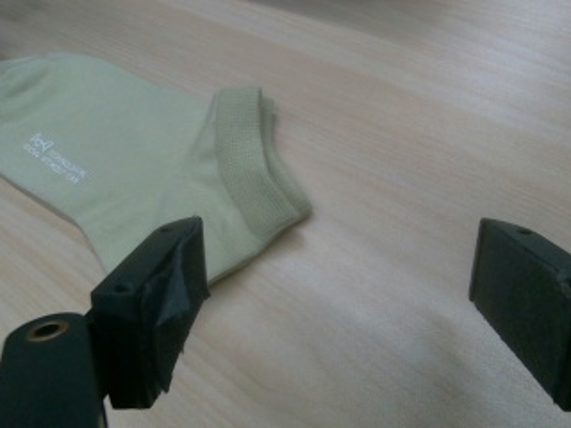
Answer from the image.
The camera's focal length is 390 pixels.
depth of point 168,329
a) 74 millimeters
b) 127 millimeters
a
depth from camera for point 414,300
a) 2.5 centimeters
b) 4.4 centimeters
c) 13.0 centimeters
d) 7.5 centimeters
c
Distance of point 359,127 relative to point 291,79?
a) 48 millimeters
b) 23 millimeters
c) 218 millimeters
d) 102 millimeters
a
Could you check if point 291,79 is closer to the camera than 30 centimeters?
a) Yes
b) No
a
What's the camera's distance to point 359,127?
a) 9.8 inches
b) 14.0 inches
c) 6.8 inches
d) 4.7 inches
c
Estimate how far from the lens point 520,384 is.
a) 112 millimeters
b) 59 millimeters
a
